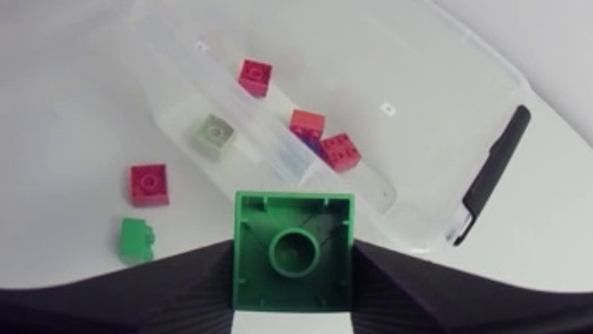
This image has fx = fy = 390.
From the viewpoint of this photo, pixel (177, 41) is 7.7 inches away.
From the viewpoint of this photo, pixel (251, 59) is 16.8 inches away.
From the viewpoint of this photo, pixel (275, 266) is 3.7 inches away.
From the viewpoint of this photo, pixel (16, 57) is 14.6 inches away.
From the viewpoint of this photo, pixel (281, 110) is 16.2 inches away.
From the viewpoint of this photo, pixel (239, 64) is 16.9 inches away.
